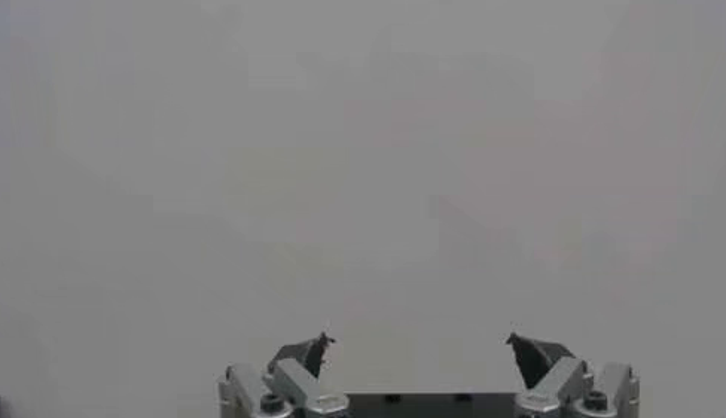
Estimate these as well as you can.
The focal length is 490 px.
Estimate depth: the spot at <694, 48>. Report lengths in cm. 60.2
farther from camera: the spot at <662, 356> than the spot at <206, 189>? No.
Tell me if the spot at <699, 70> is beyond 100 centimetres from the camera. No.
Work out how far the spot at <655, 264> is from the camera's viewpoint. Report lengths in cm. 59.2
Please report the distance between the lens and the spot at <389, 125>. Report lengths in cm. 65.8
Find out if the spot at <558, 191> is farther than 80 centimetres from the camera No.
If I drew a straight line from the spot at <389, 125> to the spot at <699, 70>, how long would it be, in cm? 40.2
